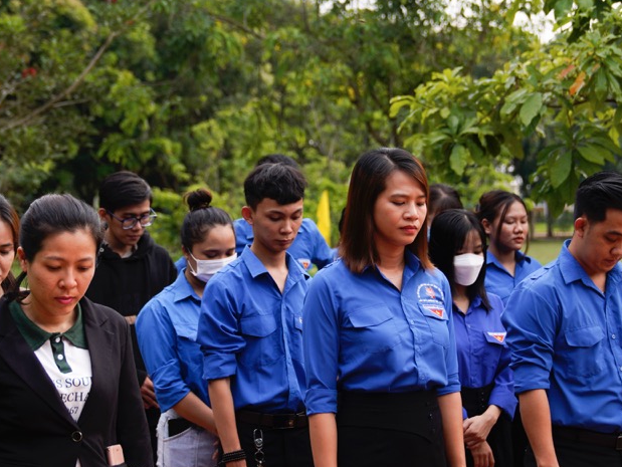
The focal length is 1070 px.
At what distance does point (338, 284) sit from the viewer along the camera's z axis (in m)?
3.16

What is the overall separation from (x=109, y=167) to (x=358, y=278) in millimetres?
17171

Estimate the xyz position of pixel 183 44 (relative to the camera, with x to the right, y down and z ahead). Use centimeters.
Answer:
(-127, -188, 1062)

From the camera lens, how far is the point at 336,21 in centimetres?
1061

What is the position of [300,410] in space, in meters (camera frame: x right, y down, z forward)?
(-0.03, 0.60, 3.60)

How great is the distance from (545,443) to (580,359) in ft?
0.96

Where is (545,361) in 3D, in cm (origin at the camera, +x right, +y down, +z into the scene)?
(73, 40, 333)

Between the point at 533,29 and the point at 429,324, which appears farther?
the point at 533,29

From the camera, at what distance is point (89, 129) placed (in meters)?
13.3

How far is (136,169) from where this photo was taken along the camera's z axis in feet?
46.6

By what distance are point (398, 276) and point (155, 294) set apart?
1.84m

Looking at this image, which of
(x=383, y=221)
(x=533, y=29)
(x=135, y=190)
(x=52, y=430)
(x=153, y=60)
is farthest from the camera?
(x=153, y=60)

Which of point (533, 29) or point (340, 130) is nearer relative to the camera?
point (533, 29)

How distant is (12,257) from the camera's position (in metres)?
3.00

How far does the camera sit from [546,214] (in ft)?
19.4

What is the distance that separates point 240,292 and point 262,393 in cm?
35

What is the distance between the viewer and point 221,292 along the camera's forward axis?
142 inches

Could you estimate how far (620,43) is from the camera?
5.04 m

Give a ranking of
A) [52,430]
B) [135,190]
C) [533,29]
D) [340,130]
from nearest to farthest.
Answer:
[52,430] → [135,190] → [533,29] → [340,130]

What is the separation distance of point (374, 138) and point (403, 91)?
0.76 metres

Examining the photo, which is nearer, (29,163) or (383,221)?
(383,221)

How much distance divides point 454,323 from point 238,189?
11.4m

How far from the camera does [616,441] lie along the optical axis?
331 cm
